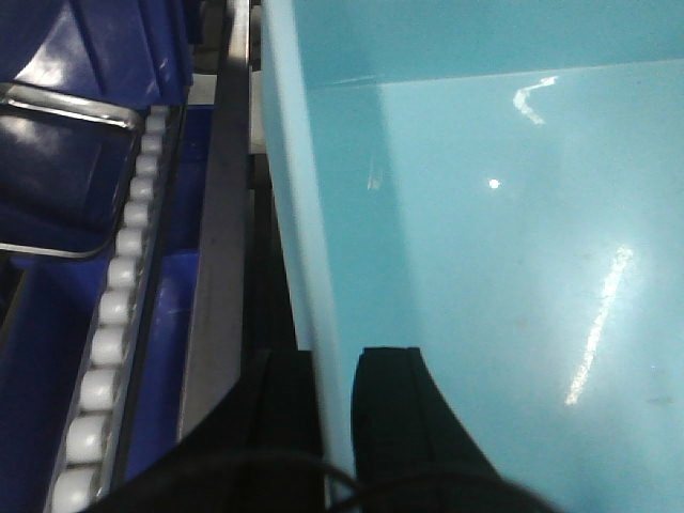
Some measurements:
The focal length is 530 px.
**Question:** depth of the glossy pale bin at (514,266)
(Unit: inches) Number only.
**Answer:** 7.8

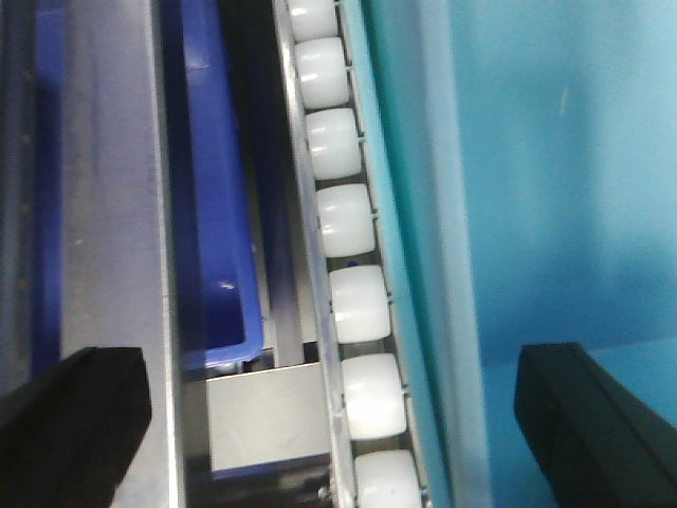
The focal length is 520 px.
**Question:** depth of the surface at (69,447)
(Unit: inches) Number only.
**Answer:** 3.3

